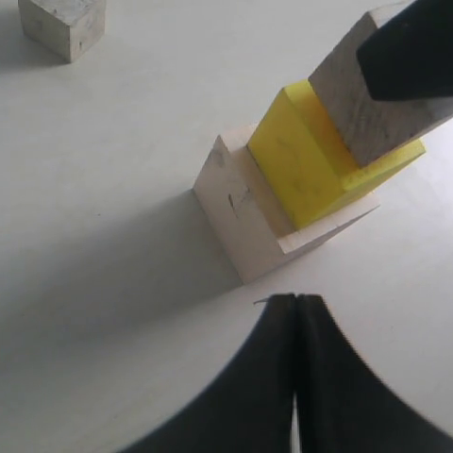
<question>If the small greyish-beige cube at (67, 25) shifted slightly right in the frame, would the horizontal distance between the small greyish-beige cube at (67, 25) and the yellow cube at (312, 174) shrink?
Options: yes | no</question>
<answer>yes</answer>
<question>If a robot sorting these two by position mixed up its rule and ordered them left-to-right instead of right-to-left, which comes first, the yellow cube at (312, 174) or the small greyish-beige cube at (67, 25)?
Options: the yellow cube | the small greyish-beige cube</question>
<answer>the small greyish-beige cube</answer>
